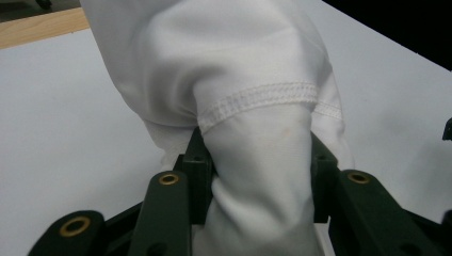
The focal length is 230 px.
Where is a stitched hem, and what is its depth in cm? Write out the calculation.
Pixel: (286, 93)
Endpoints: (198, 118), (315, 86)
Size in pixels = √((315 − 198)² + (118 − 86)²) = 121 px
Physical size ≈ 4.1 cm
Depth = focal length × physical size / size in pixels = 230 × 4.1 / 121 = 7.8 cm
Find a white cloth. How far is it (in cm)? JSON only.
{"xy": [219, 66], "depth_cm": 7.3}
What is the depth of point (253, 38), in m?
0.075
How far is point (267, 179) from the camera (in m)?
0.070
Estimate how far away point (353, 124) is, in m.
0.244
